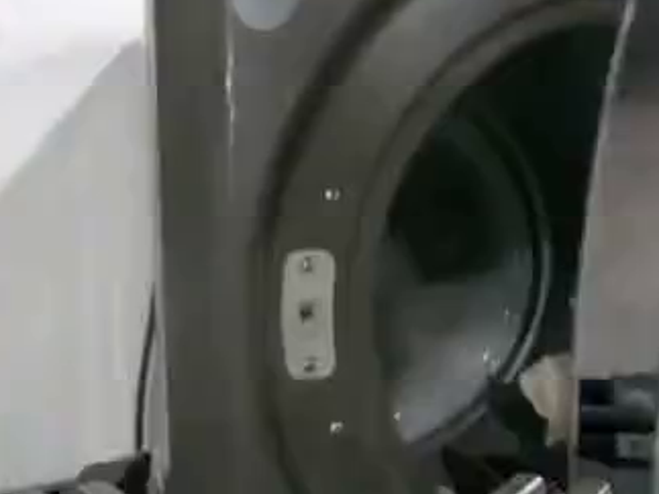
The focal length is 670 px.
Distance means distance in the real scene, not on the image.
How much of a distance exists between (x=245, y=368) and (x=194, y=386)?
37mm

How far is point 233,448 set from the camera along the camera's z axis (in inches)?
16.78

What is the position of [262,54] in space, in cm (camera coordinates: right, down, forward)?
(-4.2, -11.6, 41.4)

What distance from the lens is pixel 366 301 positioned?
18.03 inches

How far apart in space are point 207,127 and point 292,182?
0.208ft

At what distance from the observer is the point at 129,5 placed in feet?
3.541

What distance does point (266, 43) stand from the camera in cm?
41.4

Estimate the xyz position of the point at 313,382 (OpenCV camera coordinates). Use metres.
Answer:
(-0.011, 0.090, 0.443)

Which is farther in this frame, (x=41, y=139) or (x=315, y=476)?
(x=41, y=139)

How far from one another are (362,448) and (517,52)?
0.299m

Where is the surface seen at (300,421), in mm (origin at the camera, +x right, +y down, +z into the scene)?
(-19, 116, 440)

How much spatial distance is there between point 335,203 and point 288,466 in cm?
17.6

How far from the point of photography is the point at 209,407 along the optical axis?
16.83 inches

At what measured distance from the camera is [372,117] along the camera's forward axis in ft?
1.482

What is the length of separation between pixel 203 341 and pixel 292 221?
9.7 cm

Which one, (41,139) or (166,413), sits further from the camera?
(41,139)

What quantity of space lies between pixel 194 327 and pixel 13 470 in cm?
79.2

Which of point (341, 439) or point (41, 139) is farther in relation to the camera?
point (41, 139)

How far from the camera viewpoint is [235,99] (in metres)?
0.411

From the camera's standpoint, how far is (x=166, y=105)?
1.388 ft

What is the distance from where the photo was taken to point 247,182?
1.372ft
